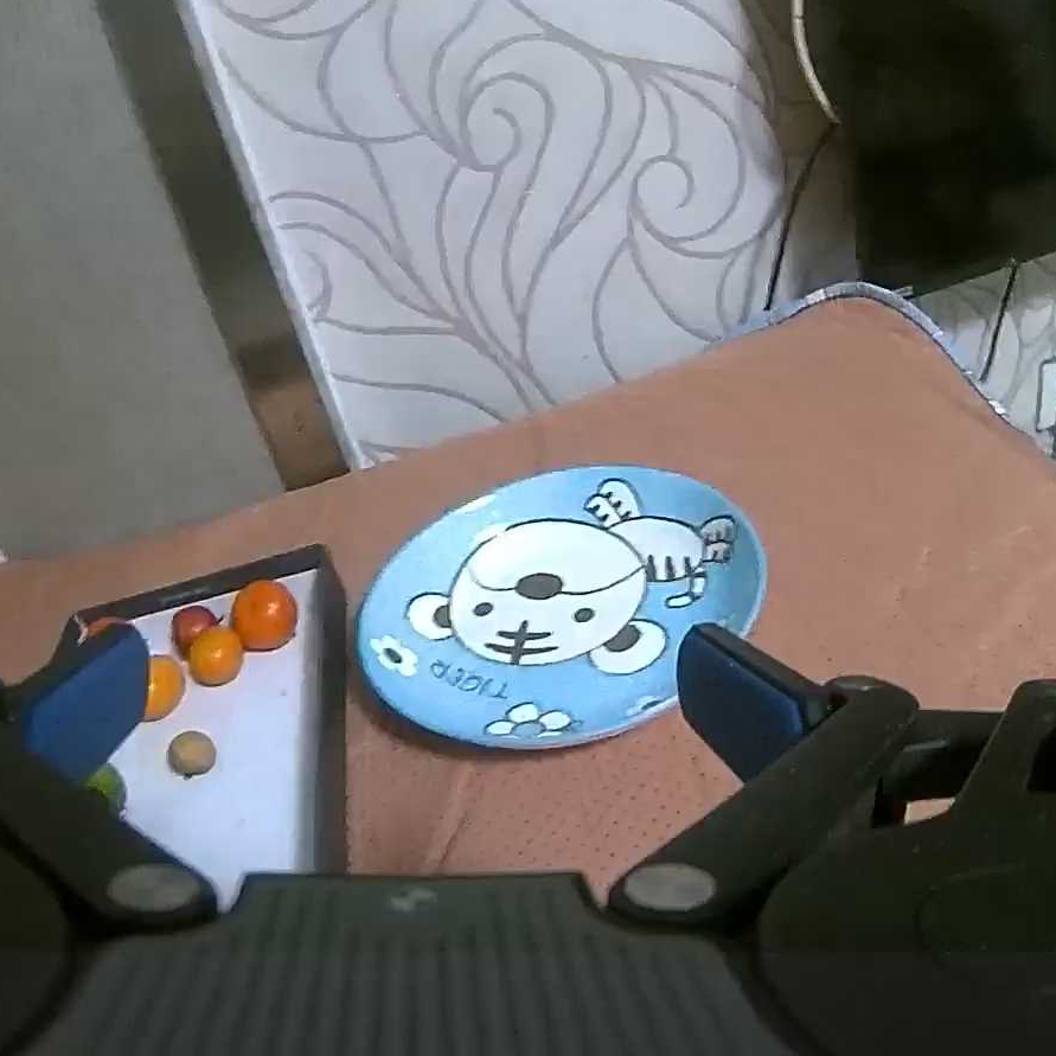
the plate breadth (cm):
20
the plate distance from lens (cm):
45
